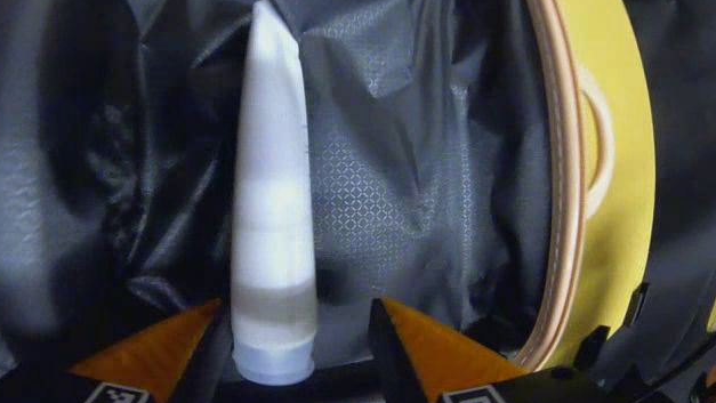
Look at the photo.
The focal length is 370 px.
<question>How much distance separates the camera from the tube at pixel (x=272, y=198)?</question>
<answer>12.9 centimeters</answer>
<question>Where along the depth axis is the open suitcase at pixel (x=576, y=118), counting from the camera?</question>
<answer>15.6 centimeters</answer>
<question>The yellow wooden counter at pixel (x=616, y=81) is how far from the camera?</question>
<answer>34.4 centimeters</answer>
